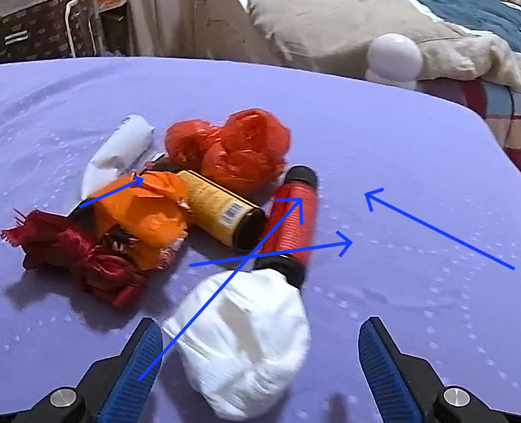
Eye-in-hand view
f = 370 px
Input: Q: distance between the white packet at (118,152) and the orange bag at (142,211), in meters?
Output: 0.07 m.
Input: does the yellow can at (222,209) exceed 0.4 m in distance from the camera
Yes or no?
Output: No.
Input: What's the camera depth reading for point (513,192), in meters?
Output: 0.22 m.
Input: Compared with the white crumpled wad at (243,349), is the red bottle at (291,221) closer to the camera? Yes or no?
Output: No.
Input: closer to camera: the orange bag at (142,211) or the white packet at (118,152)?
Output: The orange bag.
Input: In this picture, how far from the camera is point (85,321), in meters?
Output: 0.15 m.
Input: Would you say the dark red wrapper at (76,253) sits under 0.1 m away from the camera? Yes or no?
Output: No.
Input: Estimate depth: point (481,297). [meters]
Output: 0.15 m.
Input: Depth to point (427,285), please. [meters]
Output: 0.16 m.
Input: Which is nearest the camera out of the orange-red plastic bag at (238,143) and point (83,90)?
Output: The orange-red plastic bag at (238,143).
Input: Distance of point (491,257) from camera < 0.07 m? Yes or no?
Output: No.
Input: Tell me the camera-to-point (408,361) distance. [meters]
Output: 0.08 m.
